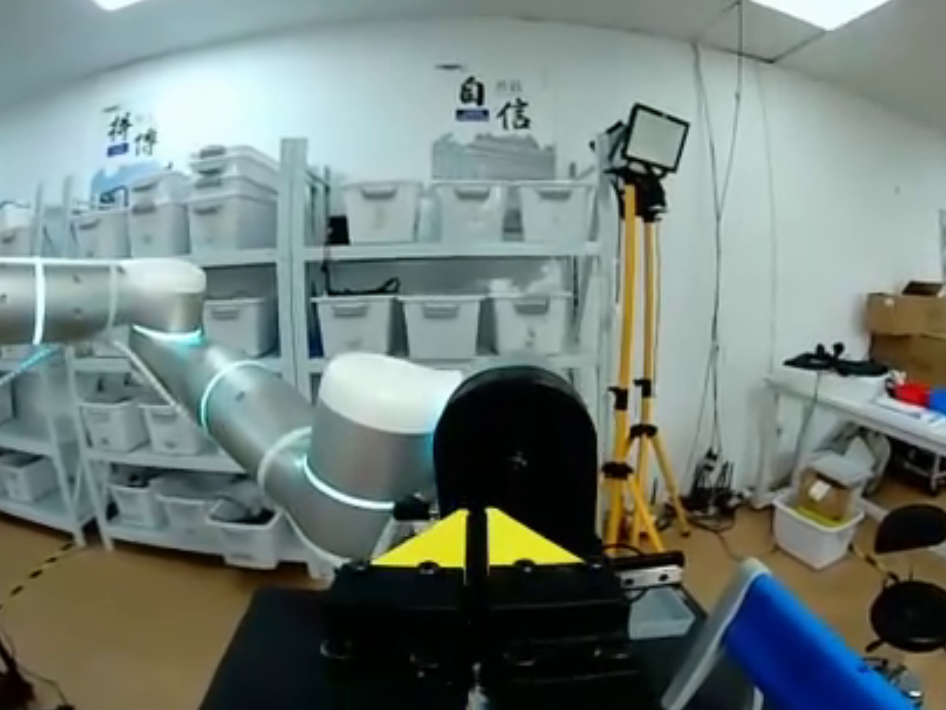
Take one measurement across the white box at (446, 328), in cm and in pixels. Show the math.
Physical span ≈ 23.7 cm
Opposite edges: (408, 328), (476, 328)
Span in the image = 476 - 408 = 68 px
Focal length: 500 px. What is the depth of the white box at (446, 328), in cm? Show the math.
Depth = focal length · physical span / span in the image = 500 · 23.7 / 68 = 174.3 cm
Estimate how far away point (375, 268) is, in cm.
214.9
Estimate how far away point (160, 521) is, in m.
1.871
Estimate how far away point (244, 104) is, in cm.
211.9
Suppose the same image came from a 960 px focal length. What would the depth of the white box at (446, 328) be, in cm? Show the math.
Depth = focal length · physical span / span in the image = 960 · 23.7 / 68 = 334.6 cm
